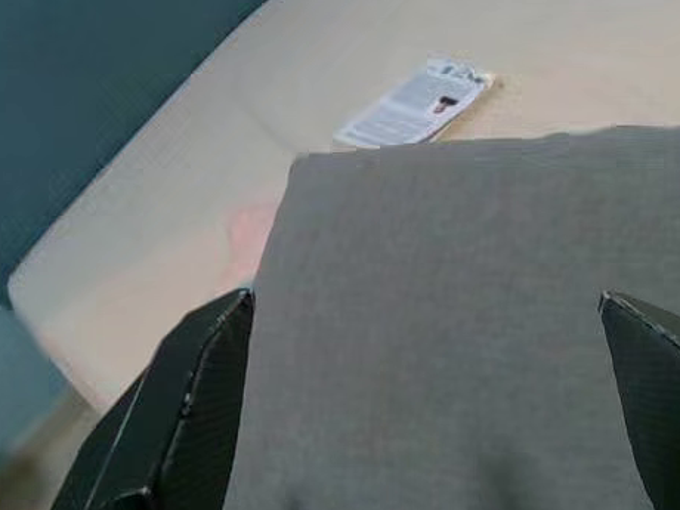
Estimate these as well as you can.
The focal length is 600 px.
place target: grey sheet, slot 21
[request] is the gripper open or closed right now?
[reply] It's open, with the two fingers spread well apart.
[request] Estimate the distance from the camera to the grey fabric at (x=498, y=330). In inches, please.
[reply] I'd say 10.6in.
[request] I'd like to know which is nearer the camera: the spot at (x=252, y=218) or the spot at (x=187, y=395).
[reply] Pretty sure it's the spot at (x=187, y=395).
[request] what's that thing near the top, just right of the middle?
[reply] It's a small white printed packet or booklet with text and a little dark and red picture on it.
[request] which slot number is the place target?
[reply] The place target is slot 21.
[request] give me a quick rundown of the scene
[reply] A pale table with a rounded corner has a grey cloth-like sheet lying on it, with a white printed item just past the sheet's far edge. Two black gripper fingers come in from the left and right sides. Past the table on the left there's a dark teal surface.
